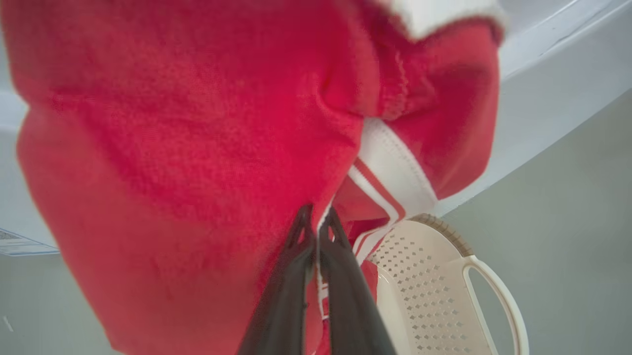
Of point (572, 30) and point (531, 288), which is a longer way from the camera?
Point (531, 288) is the farther one.
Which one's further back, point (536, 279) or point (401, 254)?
Point (536, 279) is more distant.
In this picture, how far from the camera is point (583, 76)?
Point (583, 76) sits about 13.4 cm away.
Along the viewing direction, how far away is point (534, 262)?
Roughly 40.5 cm.
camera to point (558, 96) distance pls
Maybe 14.9 cm.
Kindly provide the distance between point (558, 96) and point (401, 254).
I'd say 20.1 cm.
